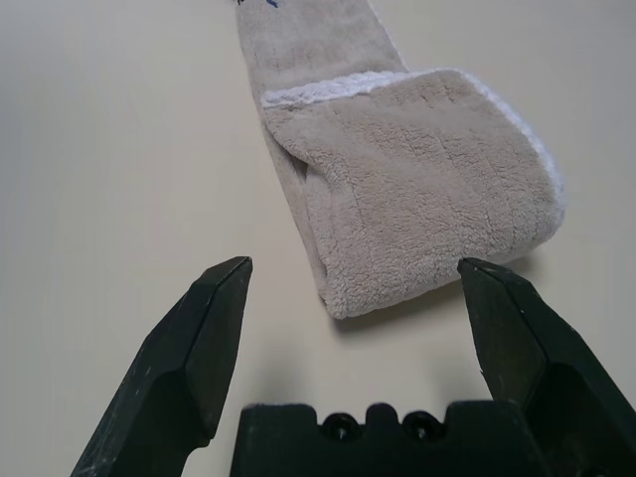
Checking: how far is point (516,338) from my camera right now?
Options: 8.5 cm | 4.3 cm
8.5 cm
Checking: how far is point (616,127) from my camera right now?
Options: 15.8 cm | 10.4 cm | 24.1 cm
24.1 cm
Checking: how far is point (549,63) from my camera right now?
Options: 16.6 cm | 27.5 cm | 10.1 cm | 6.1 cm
27.5 cm
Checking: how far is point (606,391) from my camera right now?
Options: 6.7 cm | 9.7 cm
6.7 cm
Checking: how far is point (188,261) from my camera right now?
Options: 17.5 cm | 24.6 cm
17.5 cm
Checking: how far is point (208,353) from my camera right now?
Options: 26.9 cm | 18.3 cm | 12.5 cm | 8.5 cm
8.5 cm
